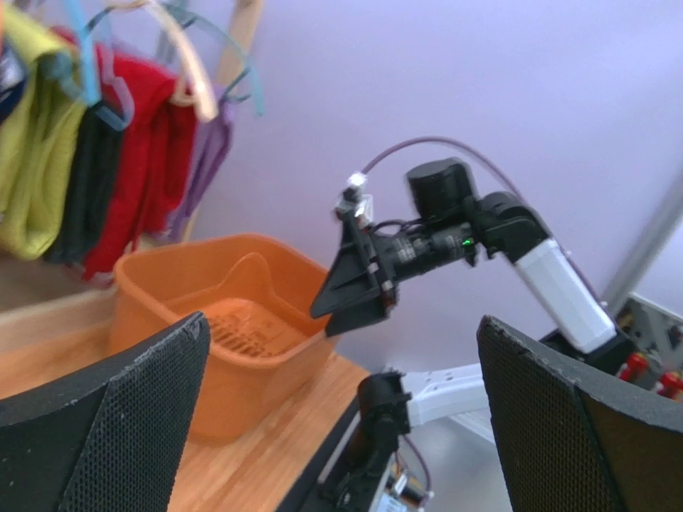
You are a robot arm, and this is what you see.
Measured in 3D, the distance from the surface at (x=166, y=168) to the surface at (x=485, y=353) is 653 millimeters.
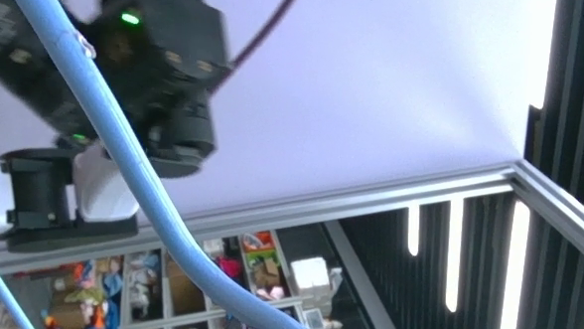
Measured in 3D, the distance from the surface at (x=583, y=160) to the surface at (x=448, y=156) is 2064 millimeters.
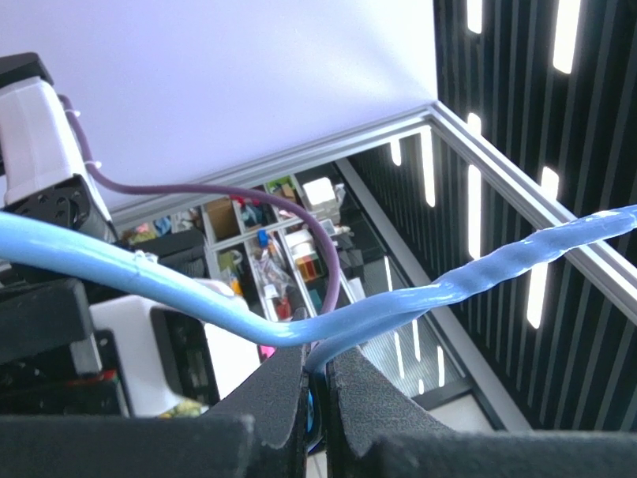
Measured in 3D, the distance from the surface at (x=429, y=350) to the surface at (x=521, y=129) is 2377 millimeters.
